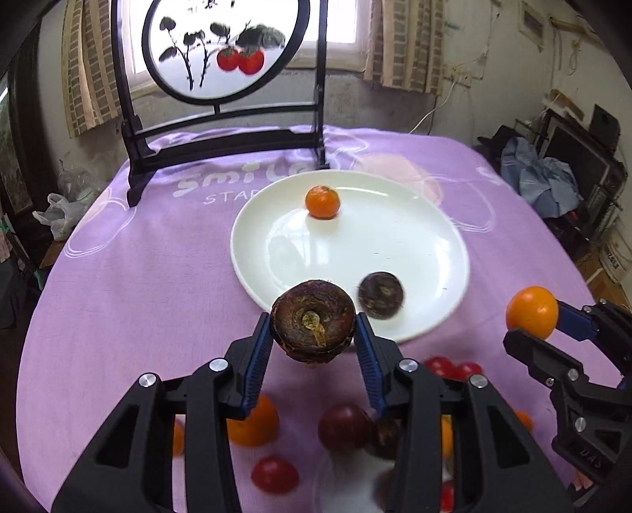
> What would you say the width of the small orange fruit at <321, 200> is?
4cm
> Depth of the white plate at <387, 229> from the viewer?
29cm
